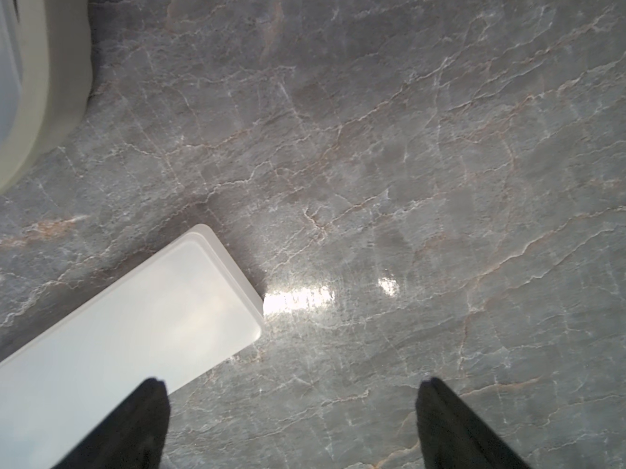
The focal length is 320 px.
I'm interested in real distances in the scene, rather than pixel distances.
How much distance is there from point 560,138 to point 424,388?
172 millimetres

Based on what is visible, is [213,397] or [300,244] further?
[213,397]

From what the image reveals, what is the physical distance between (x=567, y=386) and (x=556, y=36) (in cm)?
22.1

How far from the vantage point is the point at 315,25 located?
158 mm

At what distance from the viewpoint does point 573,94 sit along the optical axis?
0.608 ft

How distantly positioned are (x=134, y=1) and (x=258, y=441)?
0.266m

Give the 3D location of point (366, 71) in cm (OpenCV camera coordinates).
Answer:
(2.7, -8.1, 16.8)

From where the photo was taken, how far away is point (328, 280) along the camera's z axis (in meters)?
0.203

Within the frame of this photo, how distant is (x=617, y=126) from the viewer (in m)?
0.194

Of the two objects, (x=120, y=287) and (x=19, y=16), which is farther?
(x=120, y=287)

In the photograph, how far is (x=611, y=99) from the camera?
0.619 feet

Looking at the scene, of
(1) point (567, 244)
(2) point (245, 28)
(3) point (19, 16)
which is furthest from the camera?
(1) point (567, 244)

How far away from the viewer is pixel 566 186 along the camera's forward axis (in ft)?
0.662

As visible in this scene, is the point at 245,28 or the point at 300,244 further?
the point at 300,244

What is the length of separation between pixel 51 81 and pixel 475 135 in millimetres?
200

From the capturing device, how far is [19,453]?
187 mm

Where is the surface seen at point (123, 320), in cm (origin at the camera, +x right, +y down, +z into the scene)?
(-10.4, 4.4, 16.9)

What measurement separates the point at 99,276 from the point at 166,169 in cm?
7.6

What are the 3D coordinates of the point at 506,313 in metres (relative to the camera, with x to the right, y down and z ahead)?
(0.127, 0.048, 0.225)

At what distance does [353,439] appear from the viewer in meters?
0.244

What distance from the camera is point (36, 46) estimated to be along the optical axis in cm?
9.8

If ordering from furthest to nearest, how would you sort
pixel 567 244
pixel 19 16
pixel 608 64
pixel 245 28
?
pixel 567 244 → pixel 608 64 → pixel 245 28 → pixel 19 16

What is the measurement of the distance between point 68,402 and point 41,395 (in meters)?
0.015
